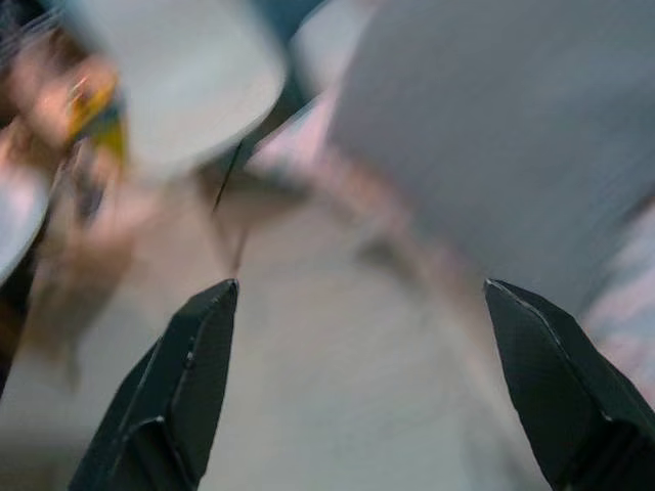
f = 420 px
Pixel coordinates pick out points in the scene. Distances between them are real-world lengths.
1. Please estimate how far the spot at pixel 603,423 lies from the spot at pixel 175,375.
7.1cm.
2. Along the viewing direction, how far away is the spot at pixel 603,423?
6.6cm.
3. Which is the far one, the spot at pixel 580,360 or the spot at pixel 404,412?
The spot at pixel 404,412.
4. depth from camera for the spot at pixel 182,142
93.8cm.
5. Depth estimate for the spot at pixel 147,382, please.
7.1cm.
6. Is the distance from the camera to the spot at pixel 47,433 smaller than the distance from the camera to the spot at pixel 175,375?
Nope.
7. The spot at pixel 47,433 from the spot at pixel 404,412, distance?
75.8cm.
